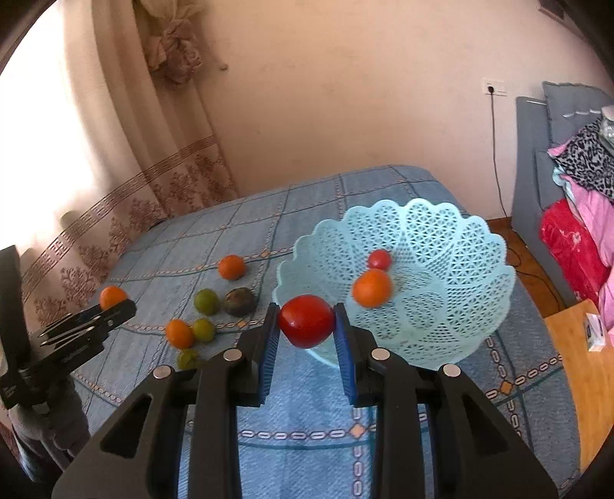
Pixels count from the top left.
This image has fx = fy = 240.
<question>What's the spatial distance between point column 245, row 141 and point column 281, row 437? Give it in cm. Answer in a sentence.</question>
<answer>The direct distance between point column 245, row 141 and point column 281, row 437 works out to 124.2 cm.</answer>
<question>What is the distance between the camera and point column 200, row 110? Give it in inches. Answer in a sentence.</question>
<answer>Point column 200, row 110 has a depth from the camera of 37.8 in.</answer>
